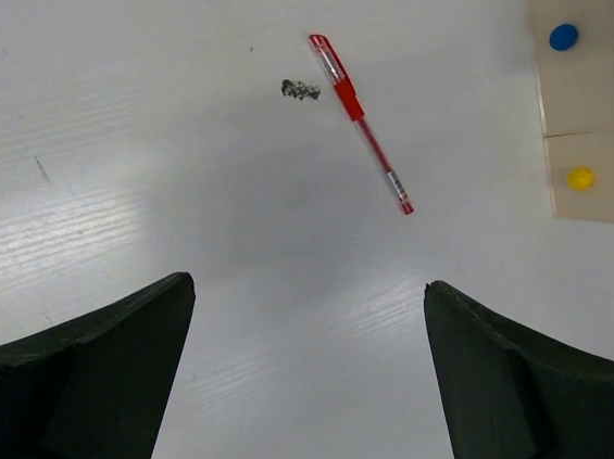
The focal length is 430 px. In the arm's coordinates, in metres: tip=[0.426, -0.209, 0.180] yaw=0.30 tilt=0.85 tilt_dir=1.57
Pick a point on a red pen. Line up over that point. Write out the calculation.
Red pen: at (335, 71)
Going straight down, the gripper lands at: (242, 242)
Error right in the image: about 0.065 m
Error up in the image: about 0.122 m
Image right, in the arm's axes = (cos(yaw), sin(yaw)) = (cos(0.30), sin(0.30)) = (0.955, 0.296)
Image up, in the arm's axes = (-sin(yaw), cos(yaw)) = (-0.296, 0.955)
Move = error right * image right + error up * image up = 0.065 * (0.955, 0.296) + 0.122 * (-0.296, 0.955) = (0.026, 0.136) m
Target = tip + move = (0.426, -0.209) + (0.026, 0.136) = (0.452, -0.073) m
Length of the move = sqrt(0.026^2 + 0.136^2) = 0.138 m
Lined up before the move (within 0.02 m)? 0.138 >= 0.02, so no
